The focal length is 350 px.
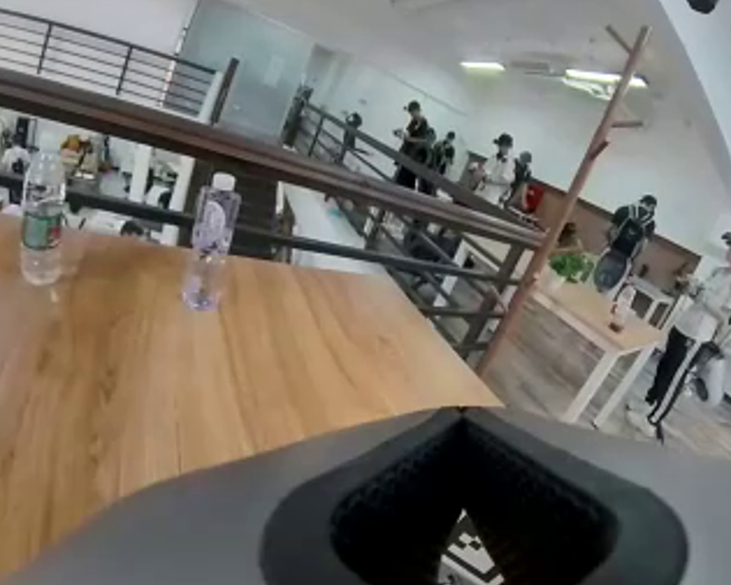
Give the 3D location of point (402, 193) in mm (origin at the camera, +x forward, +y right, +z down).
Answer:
(976, 100, -281)

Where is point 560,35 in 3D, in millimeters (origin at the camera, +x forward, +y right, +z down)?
(3103, 2245, -3140)

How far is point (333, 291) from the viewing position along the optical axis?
832mm

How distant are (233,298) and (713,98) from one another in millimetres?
2316

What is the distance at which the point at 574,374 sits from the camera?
2400mm

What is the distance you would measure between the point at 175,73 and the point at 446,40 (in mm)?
4369

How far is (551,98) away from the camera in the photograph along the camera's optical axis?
4.17 m

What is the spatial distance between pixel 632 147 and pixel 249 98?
598.6cm

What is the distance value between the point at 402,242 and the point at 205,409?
2.34 m

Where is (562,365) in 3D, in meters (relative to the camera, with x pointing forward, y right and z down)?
(2.499, 1.527, 0.634)

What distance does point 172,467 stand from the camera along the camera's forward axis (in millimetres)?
369

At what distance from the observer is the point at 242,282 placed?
0.73 metres

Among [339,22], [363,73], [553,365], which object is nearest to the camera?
[553,365]

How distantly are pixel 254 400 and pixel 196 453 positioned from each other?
0.377ft

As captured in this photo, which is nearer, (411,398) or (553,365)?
(411,398)

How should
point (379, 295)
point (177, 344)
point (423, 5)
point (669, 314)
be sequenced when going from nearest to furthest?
point (177, 344)
point (379, 295)
point (669, 314)
point (423, 5)

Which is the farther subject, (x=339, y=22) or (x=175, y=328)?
(x=339, y=22)

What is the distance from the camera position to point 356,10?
452.9 centimetres

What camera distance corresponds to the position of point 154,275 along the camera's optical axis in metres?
0.64

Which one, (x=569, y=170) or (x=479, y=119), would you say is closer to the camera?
(x=569, y=170)

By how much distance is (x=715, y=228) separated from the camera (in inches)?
100.23

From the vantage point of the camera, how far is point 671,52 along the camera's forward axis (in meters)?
0.93

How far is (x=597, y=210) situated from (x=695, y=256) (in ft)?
4.78
